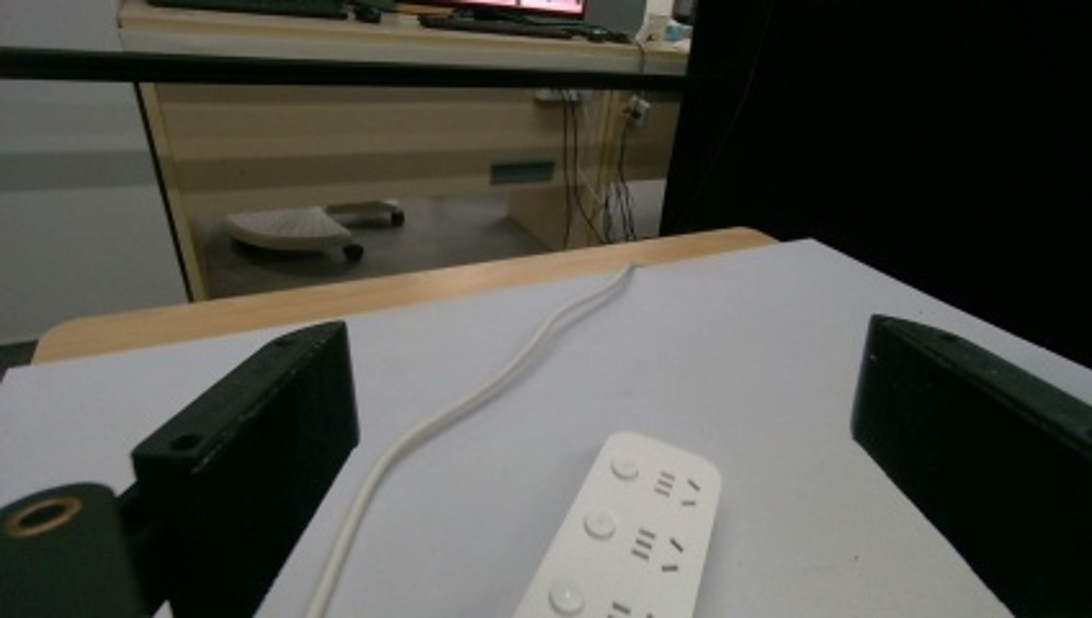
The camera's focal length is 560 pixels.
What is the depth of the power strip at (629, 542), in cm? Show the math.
Real span ≈ 6.6 cm
Edges: (565, 521), (702, 567)
Span in the image = sqrt((702 - 565)^2 + (567 - 521)^2) = 145 px
Depth = focal length * real span / span in the image = 560 * 6.6 / 145 = 25.5 cm
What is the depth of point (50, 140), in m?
1.090
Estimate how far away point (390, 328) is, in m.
0.452
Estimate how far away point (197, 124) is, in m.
1.201
